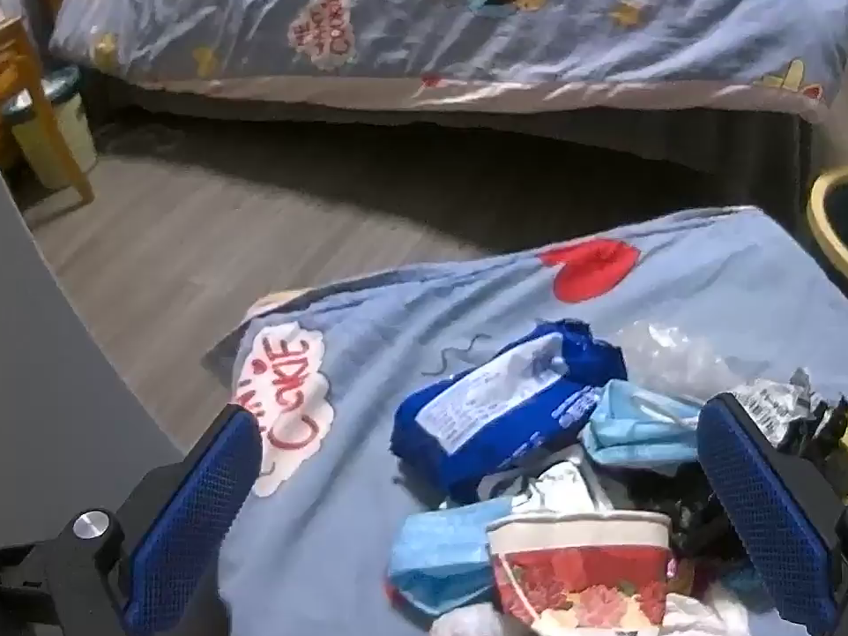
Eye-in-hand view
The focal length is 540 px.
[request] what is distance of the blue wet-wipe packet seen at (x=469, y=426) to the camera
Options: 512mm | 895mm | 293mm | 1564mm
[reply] 293mm
